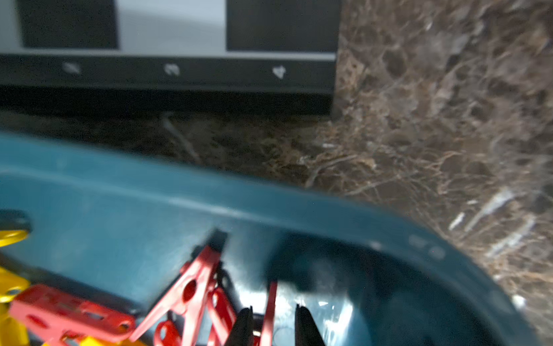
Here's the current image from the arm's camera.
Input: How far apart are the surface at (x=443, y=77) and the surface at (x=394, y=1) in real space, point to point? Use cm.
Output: 3.4 cm
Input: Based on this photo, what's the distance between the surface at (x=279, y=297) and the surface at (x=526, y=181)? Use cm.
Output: 11.6 cm
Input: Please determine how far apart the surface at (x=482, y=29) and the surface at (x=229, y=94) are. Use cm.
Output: 10.0 cm
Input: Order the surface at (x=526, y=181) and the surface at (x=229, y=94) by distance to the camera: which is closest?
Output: the surface at (x=229, y=94)
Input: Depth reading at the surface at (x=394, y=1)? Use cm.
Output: 9.1 cm
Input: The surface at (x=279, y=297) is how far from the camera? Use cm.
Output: 10.3 cm
